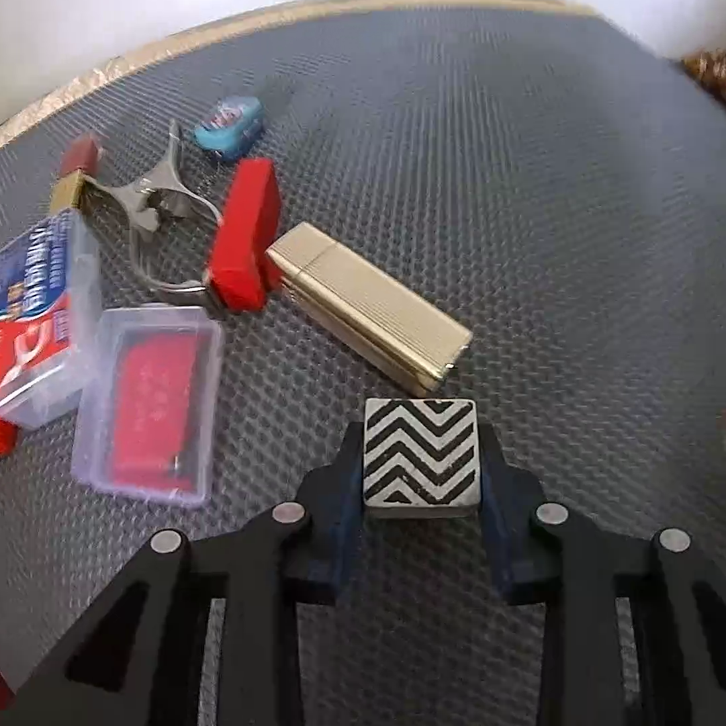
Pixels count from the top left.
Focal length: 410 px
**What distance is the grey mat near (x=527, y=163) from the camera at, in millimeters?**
It's about 226 millimeters away.

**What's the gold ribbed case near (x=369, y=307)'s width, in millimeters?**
Around 31 millimeters, I'd say.

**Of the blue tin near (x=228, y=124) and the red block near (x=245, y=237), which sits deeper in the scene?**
The blue tin sits farther back.

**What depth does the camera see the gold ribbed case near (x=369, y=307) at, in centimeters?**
About 14.8 centimeters.

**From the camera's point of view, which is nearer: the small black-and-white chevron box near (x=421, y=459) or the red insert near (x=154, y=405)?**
It's the small black-and-white chevron box.

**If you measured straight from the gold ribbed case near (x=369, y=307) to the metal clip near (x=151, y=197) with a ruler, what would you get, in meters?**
Estimated: 0.134 meters.

